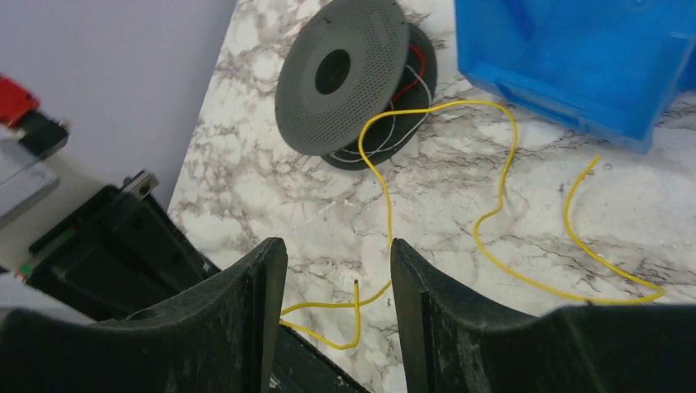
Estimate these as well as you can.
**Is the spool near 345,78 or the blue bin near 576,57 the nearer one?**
The blue bin.

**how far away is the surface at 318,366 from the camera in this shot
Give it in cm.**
Its depth is about 41.5cm.

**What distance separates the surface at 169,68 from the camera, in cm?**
74.3cm or so.

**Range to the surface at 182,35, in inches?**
Looks like 29.4in.

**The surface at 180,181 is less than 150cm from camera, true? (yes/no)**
Yes.

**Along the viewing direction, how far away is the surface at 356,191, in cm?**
Roughly 43.4cm.

